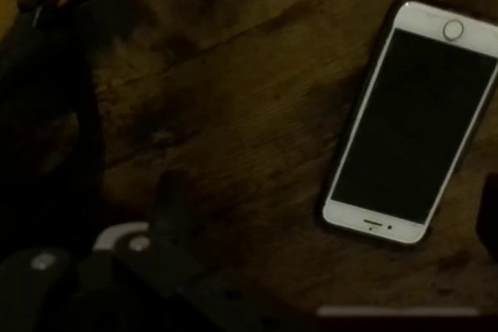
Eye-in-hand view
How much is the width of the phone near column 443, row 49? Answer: approximately 0.067 m
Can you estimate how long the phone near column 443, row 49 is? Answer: approximately 0.136 m
